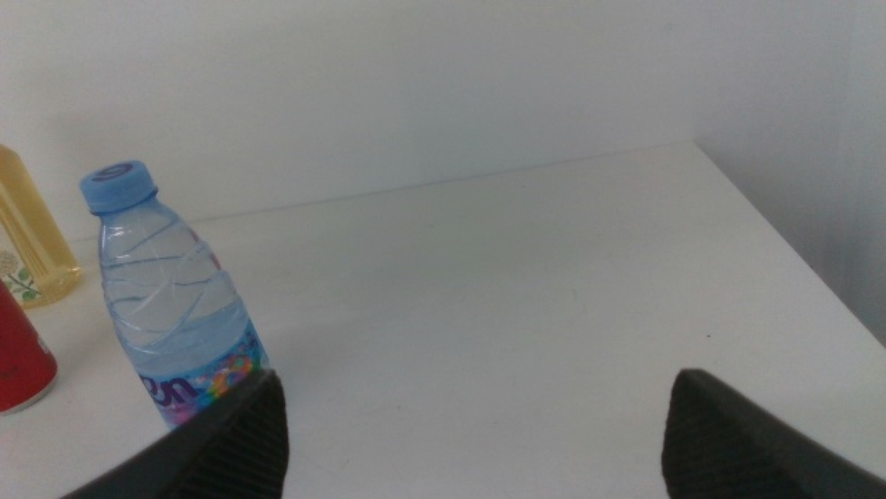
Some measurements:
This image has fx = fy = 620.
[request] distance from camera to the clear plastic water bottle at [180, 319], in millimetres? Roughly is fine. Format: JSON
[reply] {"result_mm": 325}
